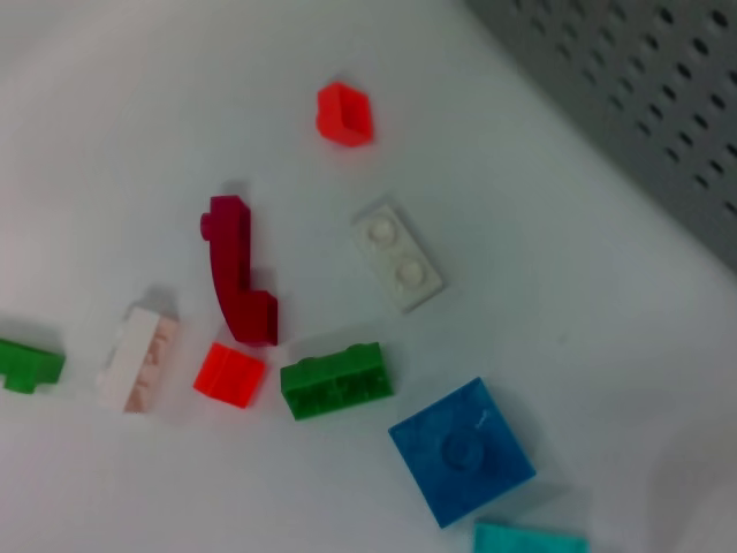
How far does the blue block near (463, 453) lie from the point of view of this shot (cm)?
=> approx. 20.3 cm
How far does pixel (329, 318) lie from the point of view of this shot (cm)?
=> approx. 22.4 cm
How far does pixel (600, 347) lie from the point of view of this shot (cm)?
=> approx. 21.5 cm
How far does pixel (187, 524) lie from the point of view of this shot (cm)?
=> approx. 21.4 cm
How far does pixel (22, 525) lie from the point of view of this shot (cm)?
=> approx. 21.8 cm
